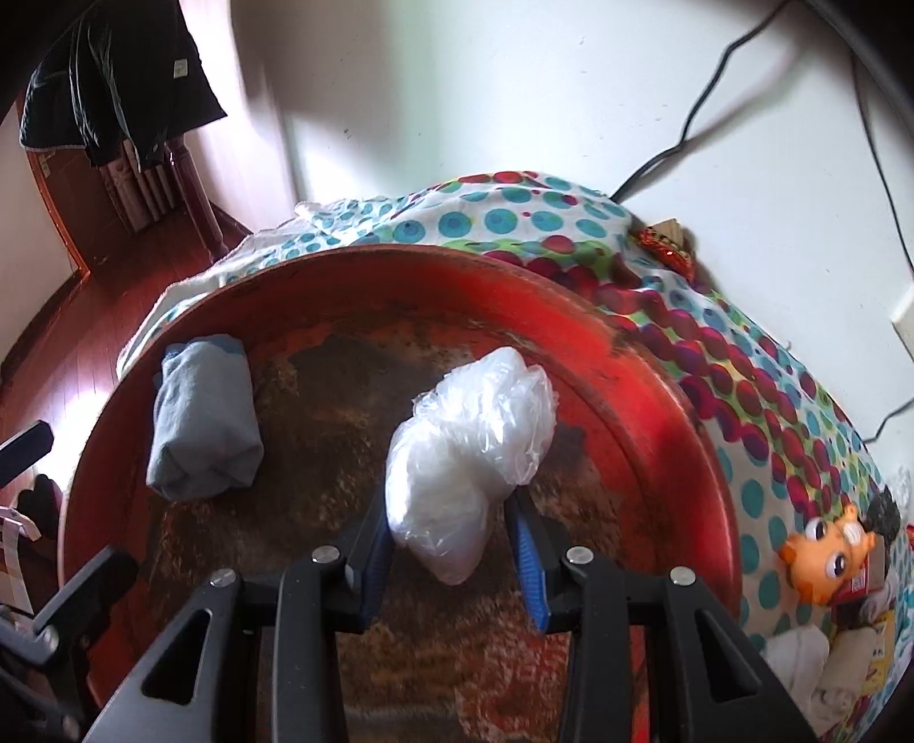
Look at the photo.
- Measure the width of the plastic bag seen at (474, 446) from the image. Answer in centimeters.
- 4.0 cm wide.
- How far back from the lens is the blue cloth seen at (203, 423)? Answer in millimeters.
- About 118 mm.
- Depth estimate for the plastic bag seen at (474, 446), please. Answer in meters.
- Somewhere near 0.102 m.
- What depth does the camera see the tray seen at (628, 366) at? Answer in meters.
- Estimated at 0.155 m.
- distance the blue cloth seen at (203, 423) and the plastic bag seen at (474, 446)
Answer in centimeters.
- Roughly 11.0 cm in a straight line.
